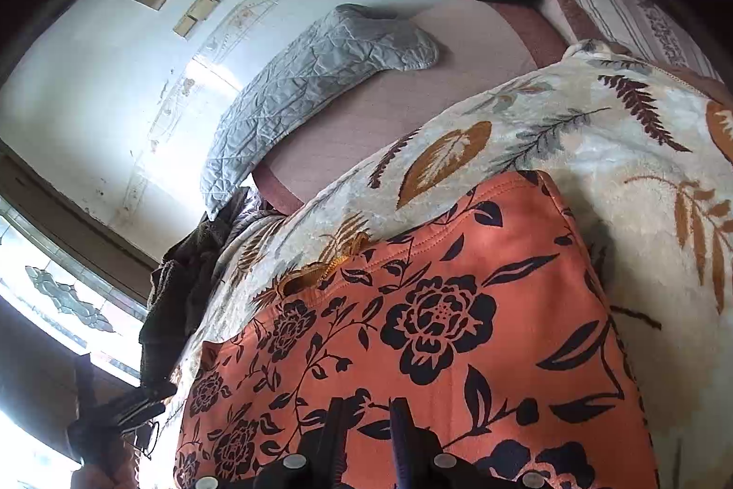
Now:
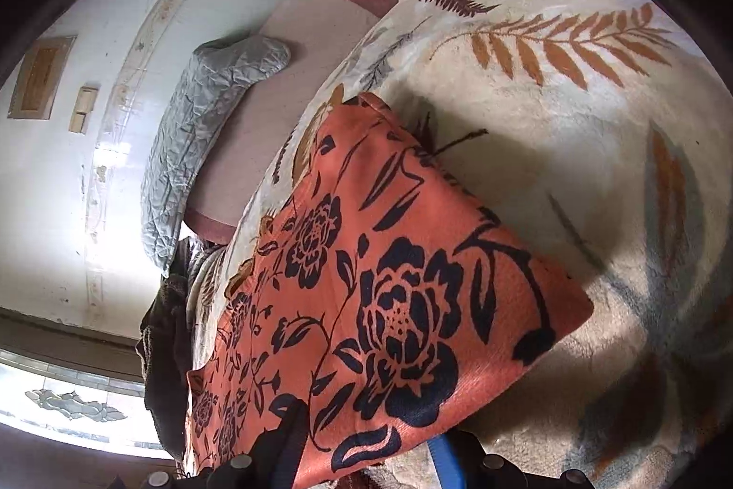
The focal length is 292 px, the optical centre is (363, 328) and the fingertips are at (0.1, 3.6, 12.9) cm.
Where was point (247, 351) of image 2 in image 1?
[294, 383]
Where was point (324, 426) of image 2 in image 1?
out of view
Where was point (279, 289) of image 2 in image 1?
[366, 348]
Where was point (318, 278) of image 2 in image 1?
[433, 380]
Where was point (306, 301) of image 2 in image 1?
[407, 394]
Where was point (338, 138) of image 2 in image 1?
[509, 219]
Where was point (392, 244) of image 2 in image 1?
[566, 443]
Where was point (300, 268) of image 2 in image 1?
[407, 345]
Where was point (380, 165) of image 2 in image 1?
[576, 322]
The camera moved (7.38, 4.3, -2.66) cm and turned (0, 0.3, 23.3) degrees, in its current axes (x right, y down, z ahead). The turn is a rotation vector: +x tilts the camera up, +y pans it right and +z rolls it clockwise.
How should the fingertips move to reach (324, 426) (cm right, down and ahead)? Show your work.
Match in image 1: out of view, so can't triangulate
Depth ≈ 13.3 cm
Right of the camera ≈ -1.9 cm
Down from the camera ≈ 4.7 cm
Offset = (right, down, depth) - fingertips = (-1.9, 4.7, 13.3) - (0.1, 3.6, 12.9) = (-2.0, 1.1, 0.4) cm
Between the fingers? maybe
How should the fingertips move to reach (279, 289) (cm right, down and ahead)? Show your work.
Match in image 1: (366, 348)
Lens distortion: small
With the camera's turn undone = (366, 348) rotated by (0, -0.3, -23.3) degrees = (372, 345)
Shift in x = 372 - 279 = 93 px
Pixels from centre = 372 - 363 = 9 px
Depth = (focal length × move right - pixels from centre × move ahead) / shift = (292 × 7.38 - 9 × (-2.66)) / 93 = (2154.96 - (-23.94)) / 93 = 2178.9 / 93 = 23.4 cm
Right of the camera ≈ -7.0 cm
Down from the camera ≈ -3.2 cm
Offset = (right, down, depth) - fingertips = (-7.0, -3.2, 23.4) - (0.1, 3.6, 12.9) = (-7.1, -6.8, 10.5) cm
Between the fingers? no
